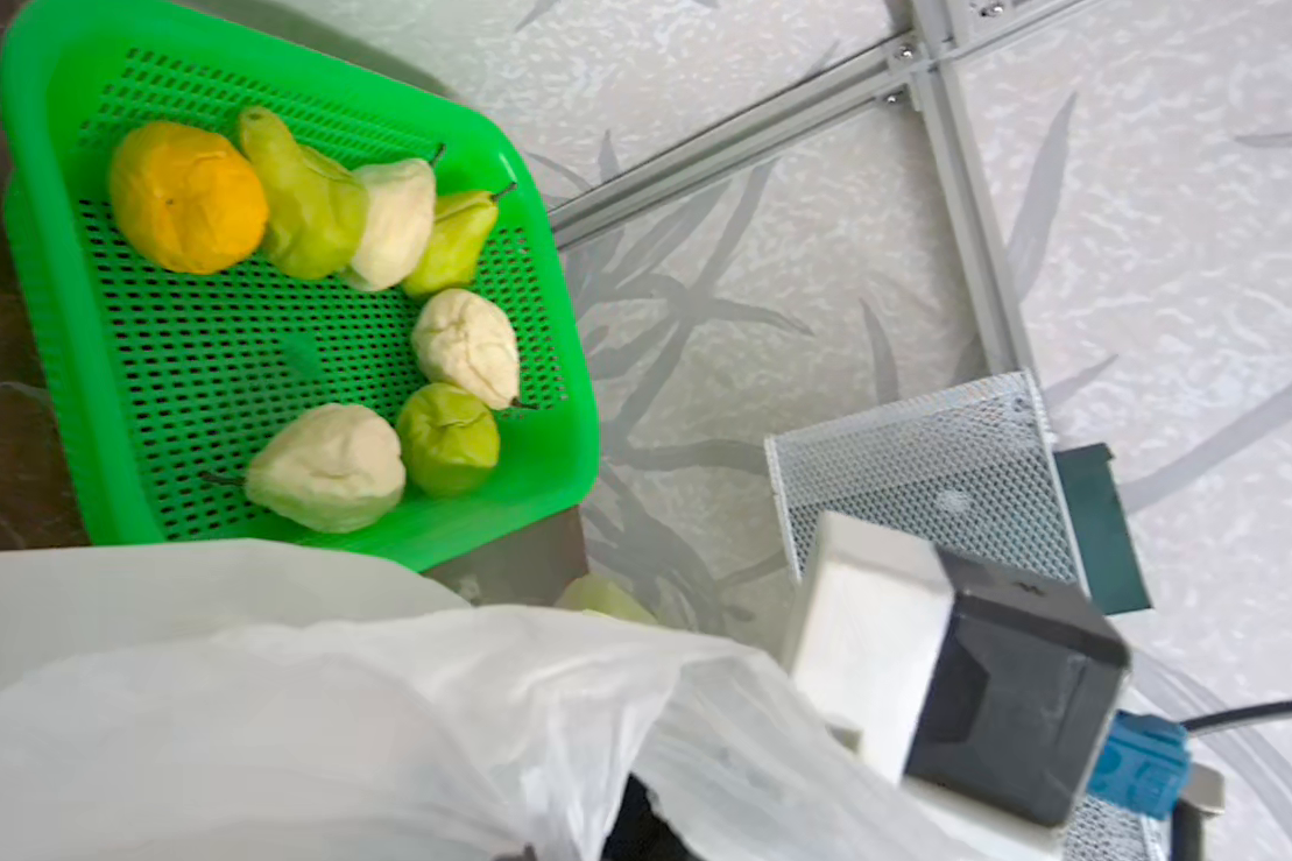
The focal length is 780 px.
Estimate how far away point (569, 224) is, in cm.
81.9
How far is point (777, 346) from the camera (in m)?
0.716
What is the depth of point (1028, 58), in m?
0.611
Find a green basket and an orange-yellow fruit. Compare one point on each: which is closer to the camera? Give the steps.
Green basket: at (184, 366), depth: about 42.5 cm
Orange-yellow fruit: at (184, 182), depth: about 37.7 cm
Depths: 37.7 < 42.5
Answer: orange-yellow fruit
